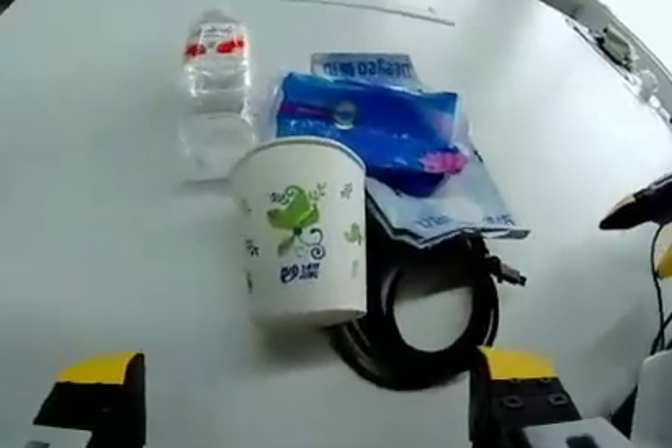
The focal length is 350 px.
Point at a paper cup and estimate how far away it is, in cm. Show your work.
Location: (300, 195)
Opposite edges: (242, 233), (363, 230)
Apparent span = sqrt((363 - 242)**2 + (233 - 230)**2) = 121 px
True span ~ 5.6 cm
Depth = focal length * true span / apparent span = 350 * 5.6 / 121 = 16.2 cm
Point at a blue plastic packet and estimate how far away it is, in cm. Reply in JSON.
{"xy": [398, 126], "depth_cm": 23.2}
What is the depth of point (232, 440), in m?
0.14
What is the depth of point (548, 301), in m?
0.22
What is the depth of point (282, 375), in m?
0.16
